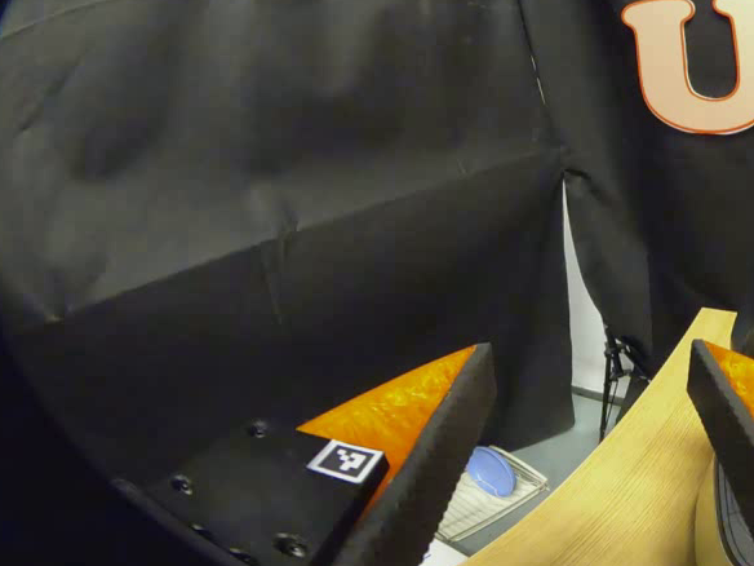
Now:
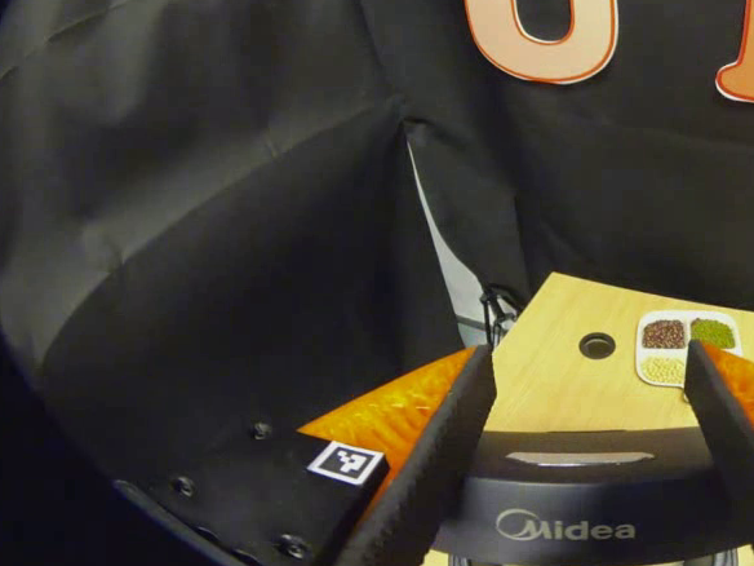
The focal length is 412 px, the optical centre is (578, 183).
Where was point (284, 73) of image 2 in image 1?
[475, 103]
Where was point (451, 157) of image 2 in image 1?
[600, 209]
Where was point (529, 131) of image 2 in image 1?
[685, 180]
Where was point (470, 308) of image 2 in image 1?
[593, 361]
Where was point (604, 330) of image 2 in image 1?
out of view
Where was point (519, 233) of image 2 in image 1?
[650, 288]
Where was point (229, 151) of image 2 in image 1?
[420, 158]
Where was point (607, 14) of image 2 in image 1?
out of view
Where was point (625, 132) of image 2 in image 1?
out of view
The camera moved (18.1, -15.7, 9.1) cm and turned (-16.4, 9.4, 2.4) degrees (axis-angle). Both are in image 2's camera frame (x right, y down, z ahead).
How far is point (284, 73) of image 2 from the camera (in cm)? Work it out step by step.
Same point in image 1: (475, 103)
Lens distortion: too large to triangulate
Depth by eye ≈ 57.0 cm
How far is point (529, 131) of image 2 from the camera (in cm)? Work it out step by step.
Same point in image 1: (685, 180)
Lens distortion: too large to triangulate
Depth by eye ≈ 73.5 cm
